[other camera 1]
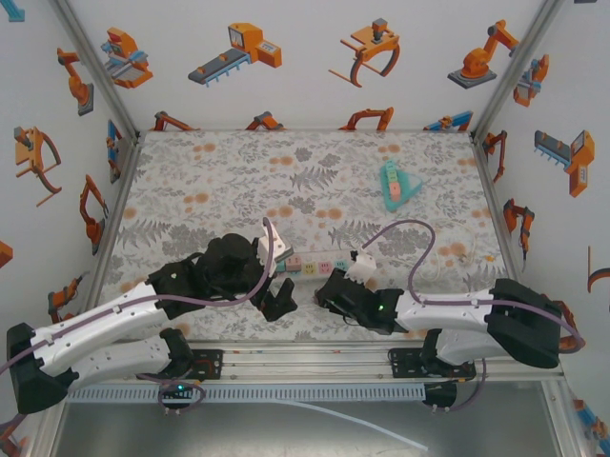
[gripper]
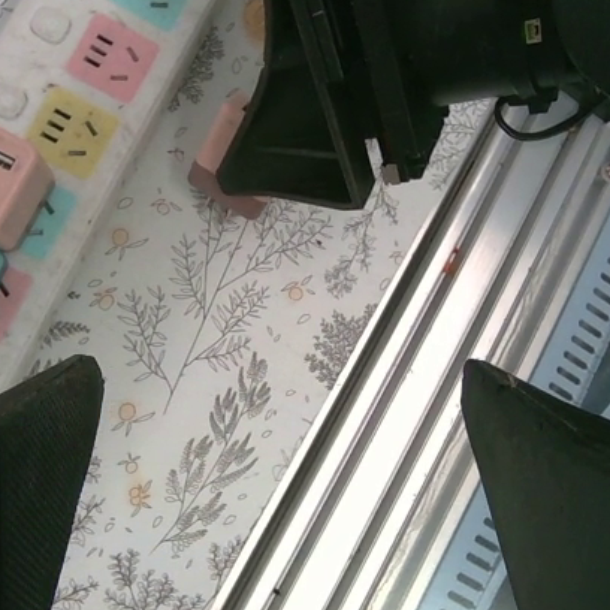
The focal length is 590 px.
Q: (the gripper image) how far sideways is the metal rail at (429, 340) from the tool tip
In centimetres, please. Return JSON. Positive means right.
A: {"right_cm": 8.6}
